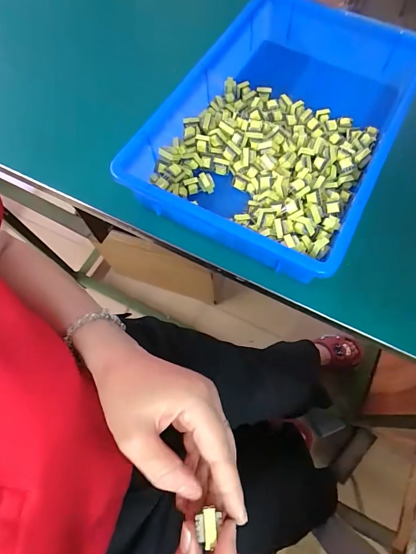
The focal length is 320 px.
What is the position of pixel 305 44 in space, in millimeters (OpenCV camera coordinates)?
(143, -333, 458)

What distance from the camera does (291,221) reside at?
32.2cm

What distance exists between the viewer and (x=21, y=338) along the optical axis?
0.696ft

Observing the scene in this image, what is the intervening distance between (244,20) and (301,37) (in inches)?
3.55

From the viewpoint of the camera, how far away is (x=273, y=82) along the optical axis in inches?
18.77

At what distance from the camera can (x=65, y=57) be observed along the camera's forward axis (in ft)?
2.528

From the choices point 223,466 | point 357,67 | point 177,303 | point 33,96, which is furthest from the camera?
point 177,303

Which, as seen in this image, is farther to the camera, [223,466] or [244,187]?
[244,187]

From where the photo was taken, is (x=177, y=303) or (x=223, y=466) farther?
(x=177, y=303)

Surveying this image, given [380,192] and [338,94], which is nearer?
[380,192]

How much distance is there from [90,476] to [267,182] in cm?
31.6

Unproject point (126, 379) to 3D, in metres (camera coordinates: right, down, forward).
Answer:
(-0.057, 0.073, 0.232)

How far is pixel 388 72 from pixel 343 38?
0.260 ft

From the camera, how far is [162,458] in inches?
8.02

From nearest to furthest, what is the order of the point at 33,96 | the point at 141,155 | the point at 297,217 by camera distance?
the point at 297,217 → the point at 141,155 → the point at 33,96

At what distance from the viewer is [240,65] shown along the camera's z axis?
0.450 m

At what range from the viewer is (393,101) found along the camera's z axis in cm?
41.9

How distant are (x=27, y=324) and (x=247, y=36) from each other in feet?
1.453

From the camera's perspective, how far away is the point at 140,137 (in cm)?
36.3

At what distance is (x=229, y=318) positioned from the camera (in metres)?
1.073

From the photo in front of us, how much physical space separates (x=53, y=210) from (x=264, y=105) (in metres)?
0.412

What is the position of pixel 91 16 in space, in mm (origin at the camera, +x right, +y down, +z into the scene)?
(-227, -516, 669)

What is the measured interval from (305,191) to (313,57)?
28.0 cm
